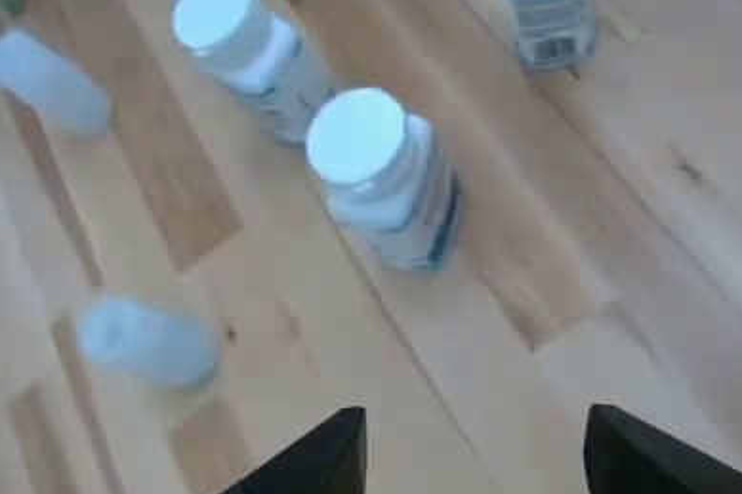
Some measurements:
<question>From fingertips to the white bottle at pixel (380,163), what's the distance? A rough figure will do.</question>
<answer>14 centimetres.</answer>
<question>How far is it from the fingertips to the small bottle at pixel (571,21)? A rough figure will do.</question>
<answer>24 centimetres.</answer>
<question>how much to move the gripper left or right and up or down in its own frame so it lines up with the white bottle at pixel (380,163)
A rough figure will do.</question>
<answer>Left: 3 centimetres, then up: 3 centimetres.</answer>
